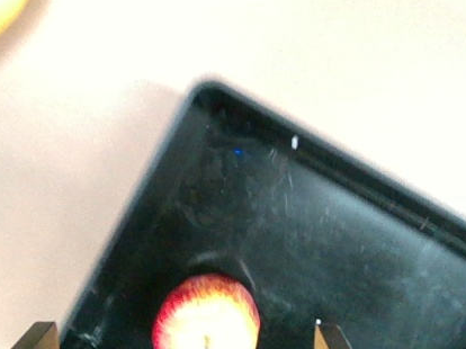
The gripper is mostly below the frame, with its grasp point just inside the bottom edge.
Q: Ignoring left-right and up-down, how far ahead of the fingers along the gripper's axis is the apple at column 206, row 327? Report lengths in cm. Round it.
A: around 11 centimetres
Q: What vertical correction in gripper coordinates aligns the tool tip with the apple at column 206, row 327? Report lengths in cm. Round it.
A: down 4 centimetres
